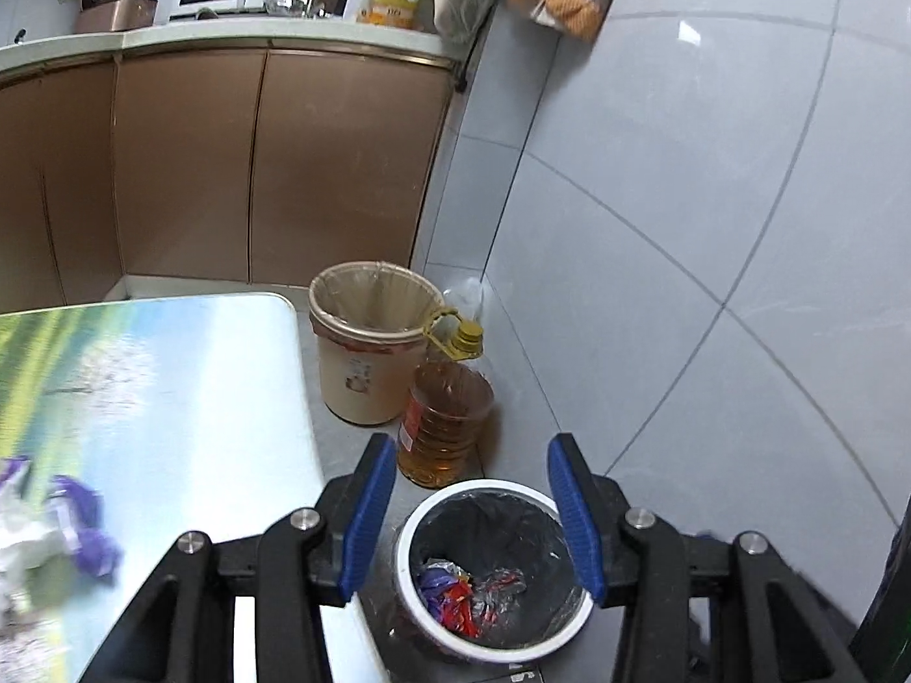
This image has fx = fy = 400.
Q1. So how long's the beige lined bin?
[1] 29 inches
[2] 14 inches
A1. 2

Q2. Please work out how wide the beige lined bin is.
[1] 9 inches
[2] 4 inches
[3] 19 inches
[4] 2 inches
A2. 1

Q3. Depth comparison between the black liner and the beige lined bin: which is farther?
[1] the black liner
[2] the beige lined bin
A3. 2

